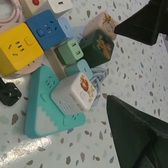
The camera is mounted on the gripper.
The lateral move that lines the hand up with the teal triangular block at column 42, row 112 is 2.6 centimetres to the left.
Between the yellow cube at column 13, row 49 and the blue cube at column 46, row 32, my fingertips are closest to the yellow cube.
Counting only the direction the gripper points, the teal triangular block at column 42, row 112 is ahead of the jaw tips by 8.1 centimetres.
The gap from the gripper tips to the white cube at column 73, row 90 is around 17.0 centimetres.
